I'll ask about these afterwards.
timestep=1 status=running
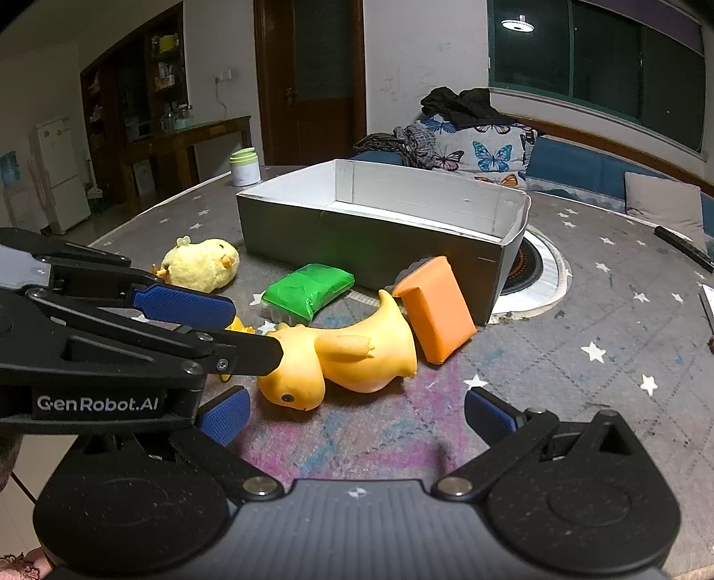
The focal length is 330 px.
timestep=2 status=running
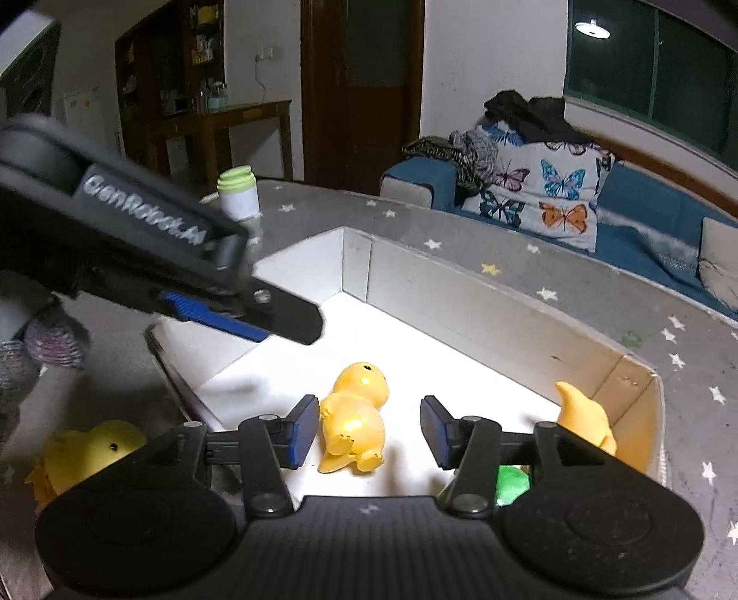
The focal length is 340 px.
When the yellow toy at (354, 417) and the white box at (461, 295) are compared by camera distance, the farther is the white box.
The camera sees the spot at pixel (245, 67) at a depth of 199.1 cm.
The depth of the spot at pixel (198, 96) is 201.5 cm.
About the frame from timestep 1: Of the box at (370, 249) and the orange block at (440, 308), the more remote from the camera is the box.
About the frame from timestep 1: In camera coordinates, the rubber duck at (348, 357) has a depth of 17.4 cm.
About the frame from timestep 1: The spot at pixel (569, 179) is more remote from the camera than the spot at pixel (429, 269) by 130.4 cm.
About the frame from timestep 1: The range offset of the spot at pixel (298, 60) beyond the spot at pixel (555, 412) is 183.7 cm.
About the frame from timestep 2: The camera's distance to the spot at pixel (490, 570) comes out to 3.8 cm.
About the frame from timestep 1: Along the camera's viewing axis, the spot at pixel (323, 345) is 17.7 cm out.
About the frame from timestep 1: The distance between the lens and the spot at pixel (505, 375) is 20.8 cm.
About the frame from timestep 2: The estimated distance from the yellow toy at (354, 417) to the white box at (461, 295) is 12.5 cm.
